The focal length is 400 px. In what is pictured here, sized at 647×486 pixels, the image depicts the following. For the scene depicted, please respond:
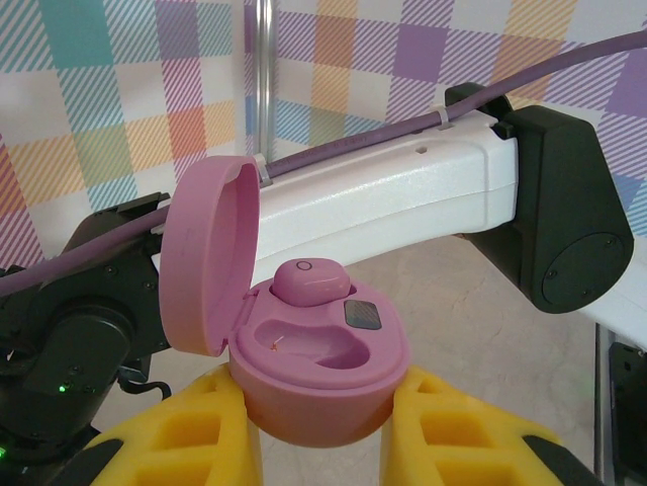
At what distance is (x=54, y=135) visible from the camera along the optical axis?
1.842 feet

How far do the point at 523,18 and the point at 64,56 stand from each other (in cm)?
67.8

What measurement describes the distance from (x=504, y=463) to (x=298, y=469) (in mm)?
345

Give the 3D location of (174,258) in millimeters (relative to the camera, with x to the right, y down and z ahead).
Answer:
(-23, 2, 64)

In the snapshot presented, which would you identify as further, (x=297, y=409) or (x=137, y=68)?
(x=137, y=68)

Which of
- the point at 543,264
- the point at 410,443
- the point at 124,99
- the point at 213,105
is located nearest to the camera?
the point at 410,443

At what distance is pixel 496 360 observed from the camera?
48.3 centimetres

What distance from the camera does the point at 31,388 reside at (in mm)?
185

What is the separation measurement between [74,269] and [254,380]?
0.451ft

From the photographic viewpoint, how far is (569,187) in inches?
7.24

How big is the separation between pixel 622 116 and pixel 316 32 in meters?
0.554

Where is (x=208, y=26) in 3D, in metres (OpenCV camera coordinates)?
(-0.203, -0.405, 0.734)

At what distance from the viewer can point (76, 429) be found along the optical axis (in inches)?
8.94

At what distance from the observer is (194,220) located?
0.065 meters

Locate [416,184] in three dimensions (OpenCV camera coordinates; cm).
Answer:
(4.6, -2.8, 18.8)

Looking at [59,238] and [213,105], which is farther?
[213,105]

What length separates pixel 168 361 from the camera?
17.44 inches

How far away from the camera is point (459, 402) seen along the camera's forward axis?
7.0 cm

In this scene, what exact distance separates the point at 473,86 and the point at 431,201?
3.26 inches

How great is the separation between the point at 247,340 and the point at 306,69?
0.852 metres

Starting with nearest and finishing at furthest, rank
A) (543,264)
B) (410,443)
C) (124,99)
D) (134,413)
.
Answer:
1. (410,443)
2. (543,264)
3. (134,413)
4. (124,99)

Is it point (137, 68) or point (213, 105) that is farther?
point (213, 105)

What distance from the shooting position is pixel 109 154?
642 mm
